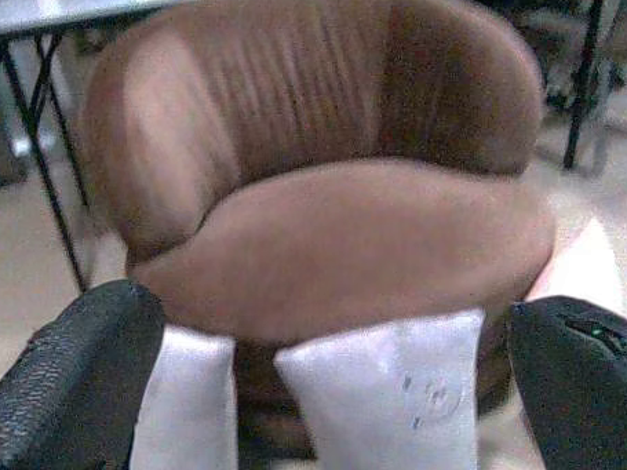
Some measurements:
Q: So how much further back is the spot at pixel (436, 115) than the spot at pixel (451, 302), then, in m? Tell me briefly.
A: 0.31 meters, approximately.
Q: Which is farther from the spot the photo was taken from, the spot at pixel (448, 123) or the spot at pixel (68, 324)? Tell me briefly.
A: The spot at pixel (448, 123).
Q: More than 2 meters between the camera and the spot at pixel (190, 133)? (yes/no)
A: No
Q: How far is the spot at pixel (190, 133) from the spot at pixel (451, 302), in m? Tell me briefly.
A: ~0.56 meters
